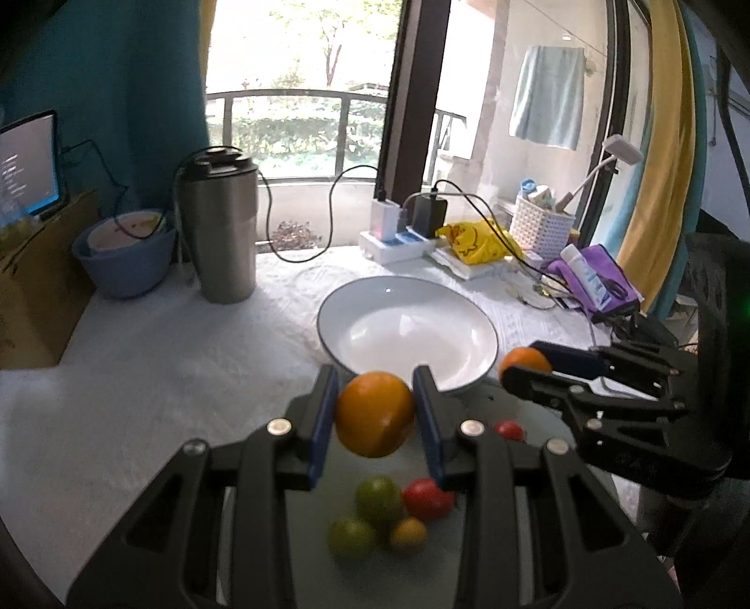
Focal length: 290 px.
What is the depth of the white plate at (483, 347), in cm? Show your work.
Actual span ≈ 17.7 cm
Edges: (318, 312), (498, 348)
Span in the image = √((498 - 318)² + (348 - 312)²) = 184 px
Distance from the camera = focal length × actual span / span in the image = 290 × 17.7 / 184 = 27.9 cm
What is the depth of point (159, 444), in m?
0.155
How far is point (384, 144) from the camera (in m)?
0.490
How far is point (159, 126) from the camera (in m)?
0.229
